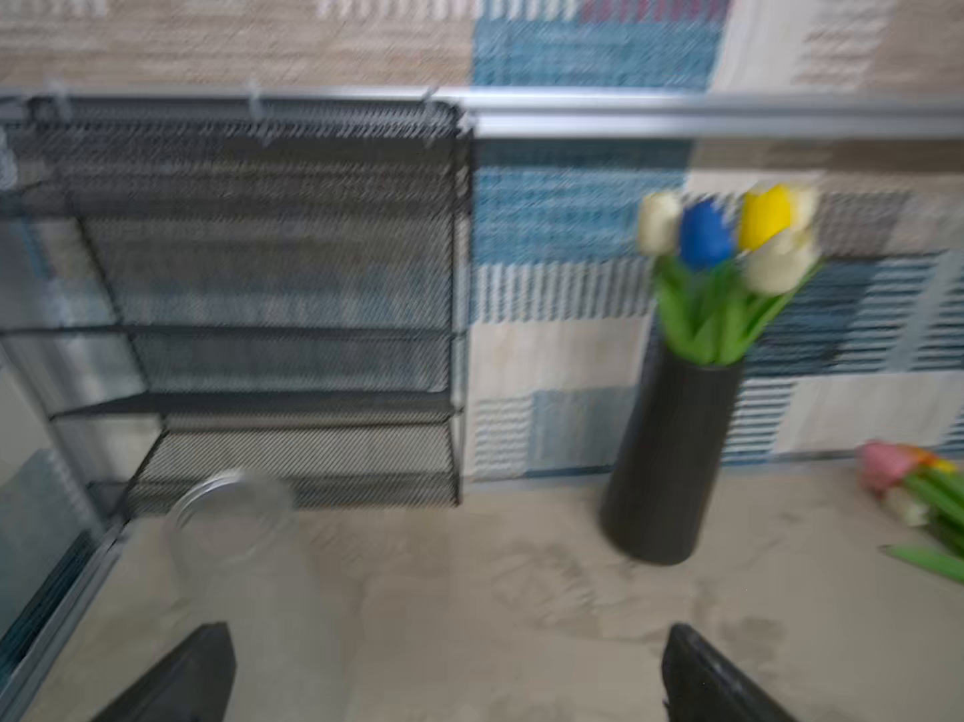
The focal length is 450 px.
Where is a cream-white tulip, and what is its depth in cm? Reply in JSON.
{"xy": [778, 265], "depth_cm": 28.1}
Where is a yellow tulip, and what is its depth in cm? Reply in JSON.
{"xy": [770, 207], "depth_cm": 31.1}
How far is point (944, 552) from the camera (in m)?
0.47
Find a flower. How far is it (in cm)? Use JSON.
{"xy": [707, 245], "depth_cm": 30.0}
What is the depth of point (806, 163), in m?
0.44
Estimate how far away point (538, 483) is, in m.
0.56
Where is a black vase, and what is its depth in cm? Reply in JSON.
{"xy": [672, 445], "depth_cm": 39.5}
